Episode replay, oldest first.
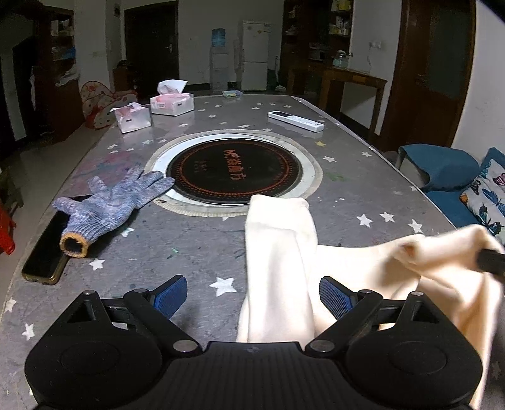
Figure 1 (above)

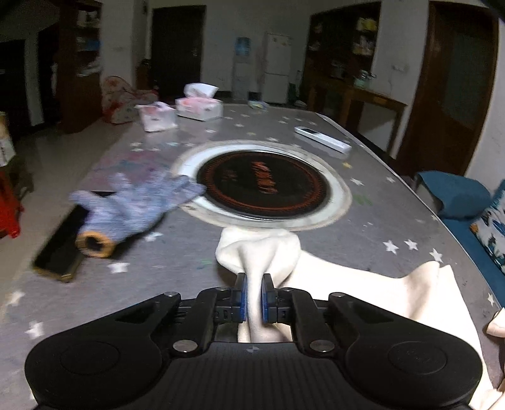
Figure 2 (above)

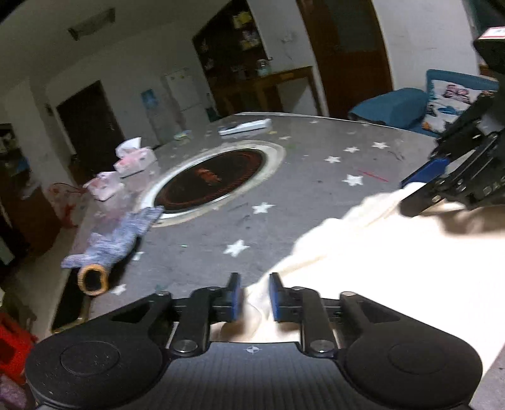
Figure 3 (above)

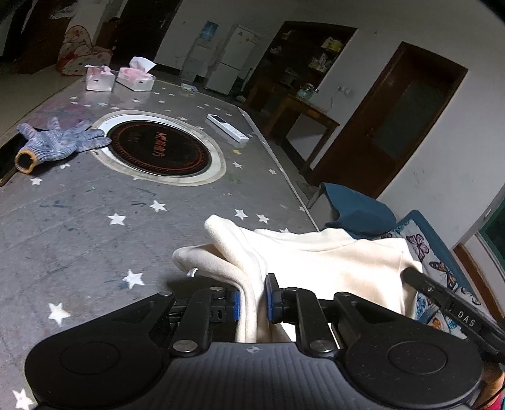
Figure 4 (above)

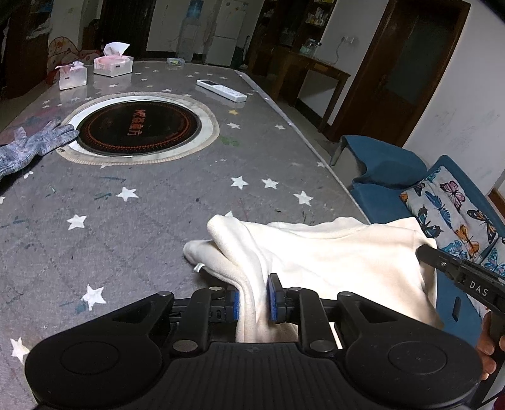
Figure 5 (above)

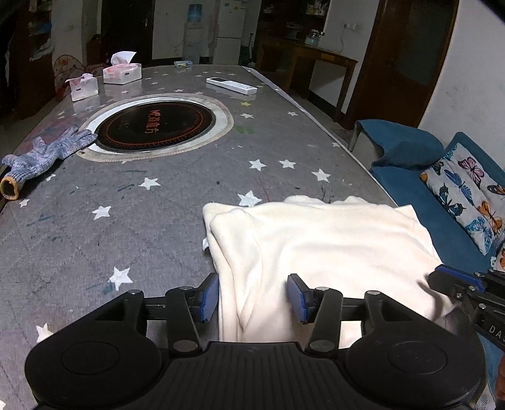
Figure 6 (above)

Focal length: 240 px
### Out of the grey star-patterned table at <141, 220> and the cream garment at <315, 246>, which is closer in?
The cream garment

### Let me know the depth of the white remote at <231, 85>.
536 mm

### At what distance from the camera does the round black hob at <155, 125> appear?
369 mm

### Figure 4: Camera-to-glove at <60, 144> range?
264 mm

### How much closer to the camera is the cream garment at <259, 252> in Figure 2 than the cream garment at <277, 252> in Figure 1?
35 mm

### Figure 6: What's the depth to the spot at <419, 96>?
1379 mm

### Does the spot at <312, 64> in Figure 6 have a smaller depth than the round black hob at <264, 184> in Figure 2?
No

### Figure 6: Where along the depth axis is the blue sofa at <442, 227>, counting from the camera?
807 mm

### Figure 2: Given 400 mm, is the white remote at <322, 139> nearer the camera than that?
No

